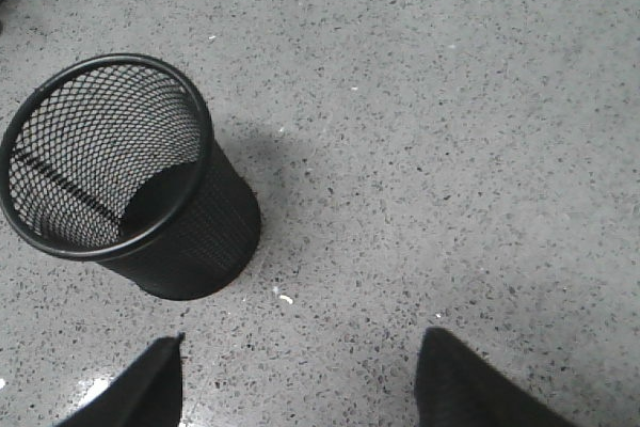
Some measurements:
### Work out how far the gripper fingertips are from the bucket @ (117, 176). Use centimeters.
Approx. 20.0 centimetres

